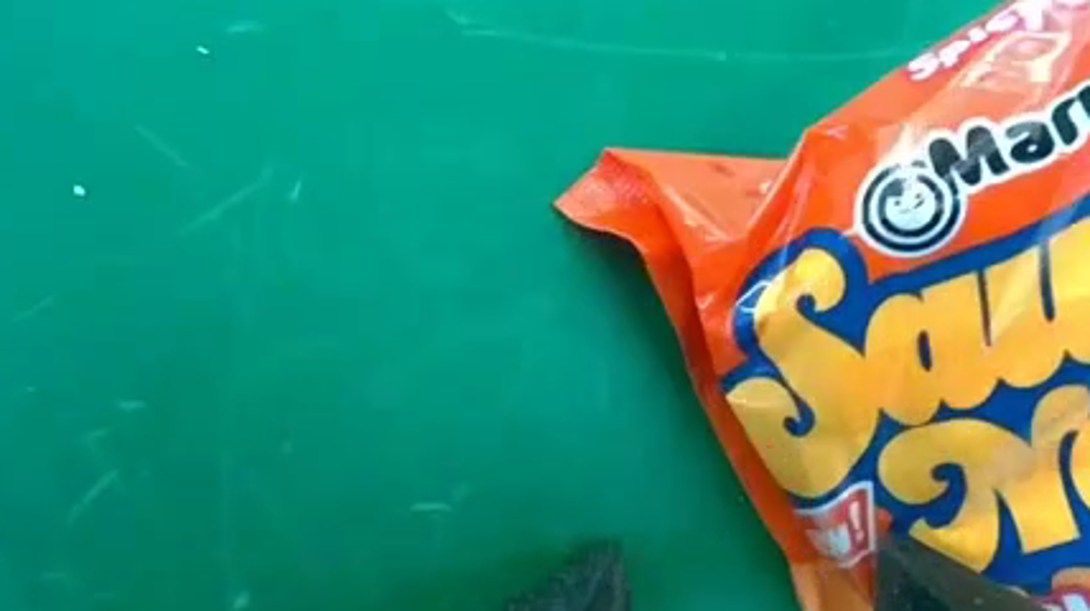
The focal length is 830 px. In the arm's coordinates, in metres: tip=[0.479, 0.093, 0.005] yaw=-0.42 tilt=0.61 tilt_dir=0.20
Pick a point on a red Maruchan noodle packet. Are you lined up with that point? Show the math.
Red Maruchan noodle packet: at (1075, 311)
Where the gripper would land if it went straight down: (748, 569)
Error right in the picture ≈ 0.020 m
Error up in the picture ≈ 0.032 m
Picture right, in the arm's axes = (cos(yaw), sin(yaw)) = (cos(-0.42), sin(-0.42)) = (0.913, -0.408)
Picture up, in the arm's axes = (-sin(yaw), cos(yaw)) = (0.408, 0.913)
Move = error right × picture right + error up × picture up = 0.020 × (0.913, -0.408) + 0.032 × (0.408, 0.913) = (0.031, 0.021) m
Goal = tip + move = (0.479, 0.093) + (0.031, 0.021) = (0.510, 0.114) m
Distance to move = √(0.031² + 0.021²) = 0.037 m
Lined up (within 0.02 m)? 0.037 ≥ 0.02, so no
